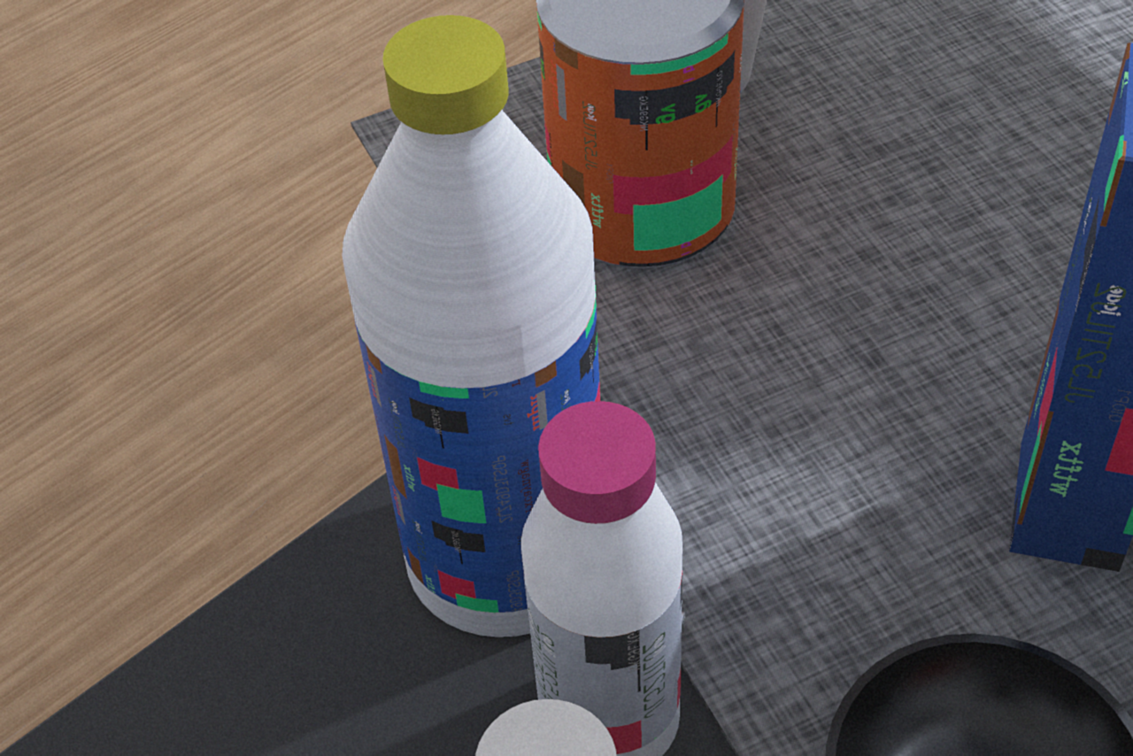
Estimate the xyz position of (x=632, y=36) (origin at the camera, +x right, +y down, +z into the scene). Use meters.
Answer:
(0.023, -0.117, 0.582)

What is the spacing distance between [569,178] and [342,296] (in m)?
0.91

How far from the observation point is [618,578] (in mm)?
447

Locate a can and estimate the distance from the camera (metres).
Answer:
(644,120), 0.599 metres

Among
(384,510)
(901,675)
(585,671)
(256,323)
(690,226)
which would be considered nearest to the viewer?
(585,671)

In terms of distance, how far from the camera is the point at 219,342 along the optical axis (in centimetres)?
149.8

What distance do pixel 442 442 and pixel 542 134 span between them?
265mm

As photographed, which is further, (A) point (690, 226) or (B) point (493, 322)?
(A) point (690, 226)

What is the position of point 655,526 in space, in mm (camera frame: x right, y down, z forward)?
(24, 39, 448)

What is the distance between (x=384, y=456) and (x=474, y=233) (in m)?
0.11

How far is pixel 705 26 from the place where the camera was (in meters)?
0.58

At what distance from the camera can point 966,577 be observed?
565mm

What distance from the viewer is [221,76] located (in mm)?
1732

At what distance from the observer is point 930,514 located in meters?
0.58

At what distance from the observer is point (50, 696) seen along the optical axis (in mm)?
1276

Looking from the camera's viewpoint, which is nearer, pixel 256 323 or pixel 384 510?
pixel 384 510

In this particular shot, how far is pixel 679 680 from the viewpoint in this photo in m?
0.52

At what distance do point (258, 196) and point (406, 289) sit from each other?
121.0 centimetres
